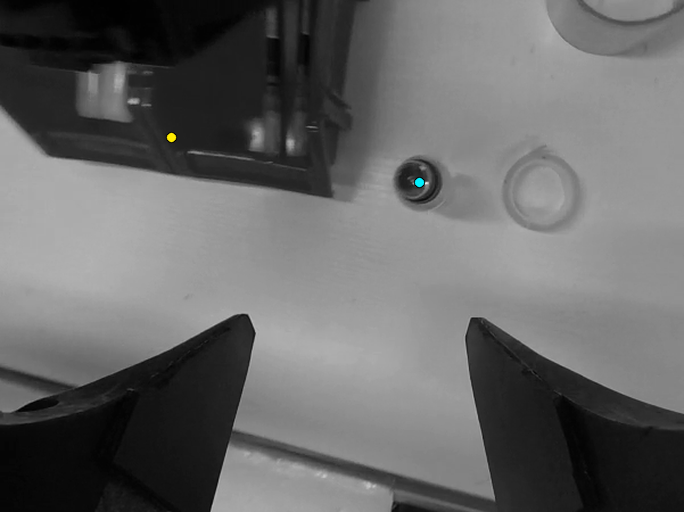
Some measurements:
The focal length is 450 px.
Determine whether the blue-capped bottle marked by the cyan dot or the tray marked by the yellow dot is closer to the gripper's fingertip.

the blue-capped bottle

